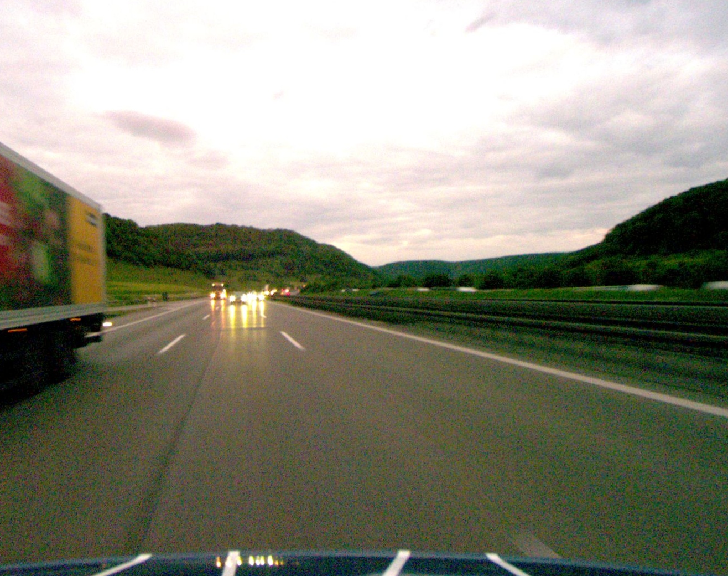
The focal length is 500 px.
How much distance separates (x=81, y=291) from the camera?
9.16 meters

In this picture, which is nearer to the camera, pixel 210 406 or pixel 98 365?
pixel 210 406

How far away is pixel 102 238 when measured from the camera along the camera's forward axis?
10831 millimetres

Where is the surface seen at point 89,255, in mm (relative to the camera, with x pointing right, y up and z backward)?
(-5897, 719, -9818)

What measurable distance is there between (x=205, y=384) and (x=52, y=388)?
286 centimetres

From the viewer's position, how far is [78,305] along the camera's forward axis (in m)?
8.90

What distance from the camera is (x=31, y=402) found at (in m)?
6.76

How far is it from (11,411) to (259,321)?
19.8 m

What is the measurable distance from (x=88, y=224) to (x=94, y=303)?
1.75m

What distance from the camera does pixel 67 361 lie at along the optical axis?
28.3 ft

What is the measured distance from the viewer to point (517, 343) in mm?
15108

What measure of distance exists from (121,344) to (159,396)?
9067mm

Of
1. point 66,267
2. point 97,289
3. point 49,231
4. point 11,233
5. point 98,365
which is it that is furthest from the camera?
point 98,365

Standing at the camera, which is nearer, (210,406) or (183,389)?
(210,406)

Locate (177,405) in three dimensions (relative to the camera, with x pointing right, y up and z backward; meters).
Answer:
(-2.82, -1.78, -7.17)

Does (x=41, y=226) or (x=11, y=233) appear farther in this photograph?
(x=41, y=226)

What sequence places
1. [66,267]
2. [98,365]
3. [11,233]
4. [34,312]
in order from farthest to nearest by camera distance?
1. [98,365]
2. [66,267]
3. [34,312]
4. [11,233]

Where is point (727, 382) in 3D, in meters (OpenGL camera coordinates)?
(5.36, -1.49, -9.44)

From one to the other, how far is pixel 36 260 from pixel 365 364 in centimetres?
685

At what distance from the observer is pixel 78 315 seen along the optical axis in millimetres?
8932

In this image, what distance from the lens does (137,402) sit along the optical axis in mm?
7255

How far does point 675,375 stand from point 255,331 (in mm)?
13842

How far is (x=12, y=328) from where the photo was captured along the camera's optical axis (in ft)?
20.0
